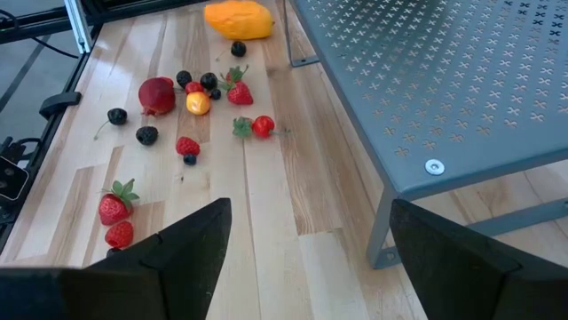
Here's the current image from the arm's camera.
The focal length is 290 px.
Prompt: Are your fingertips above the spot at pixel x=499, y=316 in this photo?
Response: yes

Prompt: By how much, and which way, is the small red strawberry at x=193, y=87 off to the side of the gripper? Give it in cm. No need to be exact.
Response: 14 centimeters left

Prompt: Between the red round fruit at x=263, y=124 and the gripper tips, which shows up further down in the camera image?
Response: the gripper tips

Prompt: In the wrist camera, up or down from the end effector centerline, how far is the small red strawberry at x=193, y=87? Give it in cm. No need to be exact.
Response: 1 centimeter up

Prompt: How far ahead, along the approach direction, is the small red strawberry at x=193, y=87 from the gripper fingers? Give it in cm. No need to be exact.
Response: 32 centimeters

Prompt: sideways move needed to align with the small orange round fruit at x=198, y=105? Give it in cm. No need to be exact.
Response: 13 centimeters left

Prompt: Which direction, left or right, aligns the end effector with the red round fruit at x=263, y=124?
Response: left

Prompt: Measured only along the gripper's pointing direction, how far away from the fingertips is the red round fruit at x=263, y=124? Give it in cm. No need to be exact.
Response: 24 centimeters

